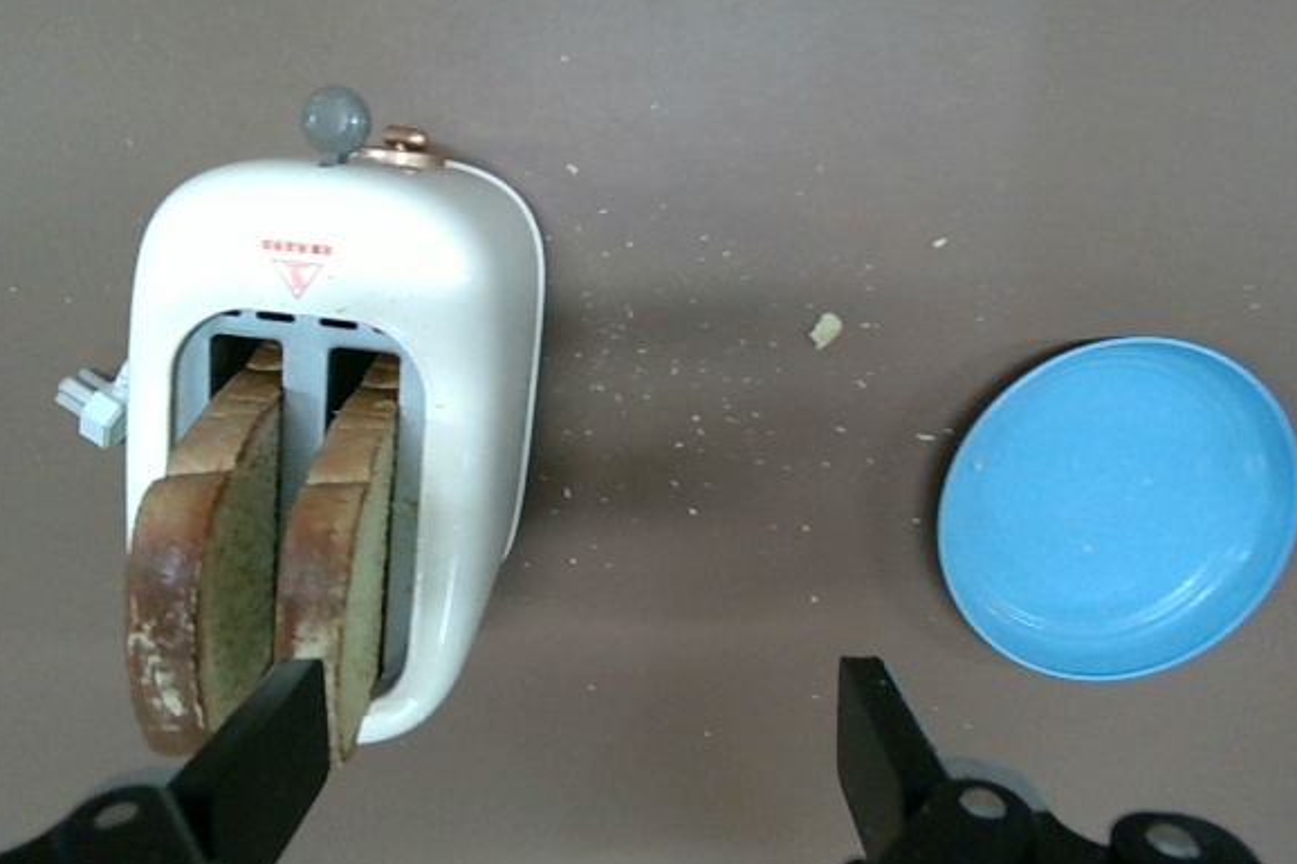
Which image direction, right or left, takes a centred tool toward the top bread slice at (x=207, y=524)?
1) right
2) left
2) left

If each half of the frame held a separate inventory, which half's inventory, right or left, would contain the top bread slice at (x=207, y=524)?
1) left
2) right
1) left

Tapping the blue plate at (x=1118, y=519) on its right edge sends it which way, toward the centre or away from the centre of the image?
1) toward the centre
2) away from the centre
1) toward the centre

Does hugging the left side of the frame give more or less clearance from the blue plate at (x=1118, y=519) than hugging the right side?
1) less
2) more
2) more

